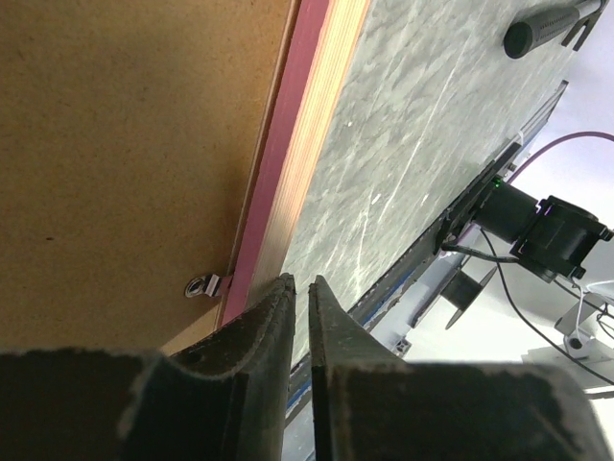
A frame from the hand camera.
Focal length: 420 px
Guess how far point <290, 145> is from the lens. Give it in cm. 10.8
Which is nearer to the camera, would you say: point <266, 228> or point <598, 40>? point <266, 228>
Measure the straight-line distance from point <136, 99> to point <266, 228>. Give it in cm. 5.6
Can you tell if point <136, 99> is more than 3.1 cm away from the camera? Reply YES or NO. YES
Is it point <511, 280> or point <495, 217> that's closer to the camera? point <495, 217>
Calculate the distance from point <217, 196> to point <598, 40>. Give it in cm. 70.1
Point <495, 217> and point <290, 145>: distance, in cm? 45.2
